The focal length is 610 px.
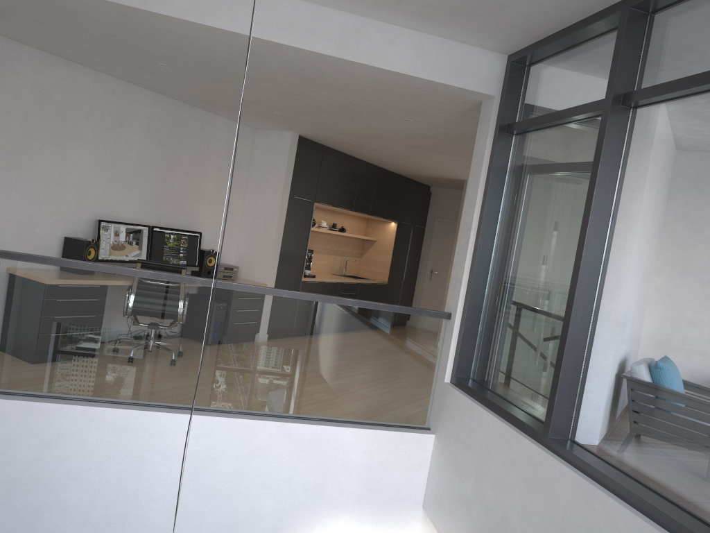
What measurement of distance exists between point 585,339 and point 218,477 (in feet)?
8.35

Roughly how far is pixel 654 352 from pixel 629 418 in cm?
34

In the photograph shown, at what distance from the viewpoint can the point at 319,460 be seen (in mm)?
4330

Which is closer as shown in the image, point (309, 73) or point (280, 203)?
point (309, 73)

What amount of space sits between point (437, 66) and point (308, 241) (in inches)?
176

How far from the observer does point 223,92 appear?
596cm

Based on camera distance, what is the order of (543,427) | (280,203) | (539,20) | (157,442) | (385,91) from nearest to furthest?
(543,427)
(539,20)
(157,442)
(385,91)
(280,203)

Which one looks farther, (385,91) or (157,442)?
(385,91)

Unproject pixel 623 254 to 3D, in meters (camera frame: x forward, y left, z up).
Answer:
(3.11, -1.36, 0.06)

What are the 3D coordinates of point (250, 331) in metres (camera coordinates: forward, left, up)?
(4.23, 0.72, -0.45)

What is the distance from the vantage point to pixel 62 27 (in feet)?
14.9

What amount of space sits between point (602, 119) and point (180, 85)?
415cm

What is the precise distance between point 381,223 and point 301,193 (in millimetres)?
2958

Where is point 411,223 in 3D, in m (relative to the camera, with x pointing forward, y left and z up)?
(11.17, -1.03, 0.77)

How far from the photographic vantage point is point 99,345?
3987mm

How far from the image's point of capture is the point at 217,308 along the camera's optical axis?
4.15 m

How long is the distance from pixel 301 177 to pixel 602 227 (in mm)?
5314

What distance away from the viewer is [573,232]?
355 cm

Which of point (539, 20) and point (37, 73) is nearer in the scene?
point (539, 20)

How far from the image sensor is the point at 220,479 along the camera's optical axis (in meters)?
4.16

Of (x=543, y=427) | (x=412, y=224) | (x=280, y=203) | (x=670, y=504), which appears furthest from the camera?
(x=412, y=224)

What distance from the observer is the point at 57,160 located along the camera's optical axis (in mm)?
5756

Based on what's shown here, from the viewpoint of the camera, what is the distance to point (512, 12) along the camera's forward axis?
364cm
